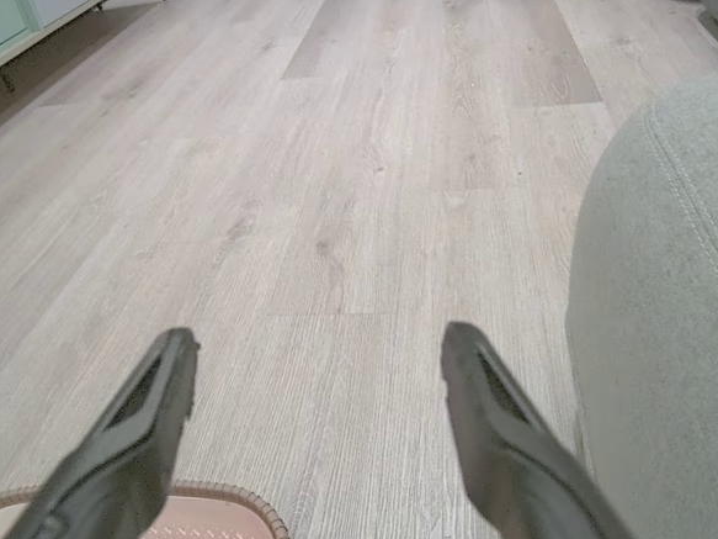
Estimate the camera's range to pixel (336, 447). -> 0.663m.
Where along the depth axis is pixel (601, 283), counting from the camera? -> 0.421m.
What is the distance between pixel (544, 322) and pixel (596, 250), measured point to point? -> 0.340m.
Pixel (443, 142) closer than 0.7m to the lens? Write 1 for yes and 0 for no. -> 0
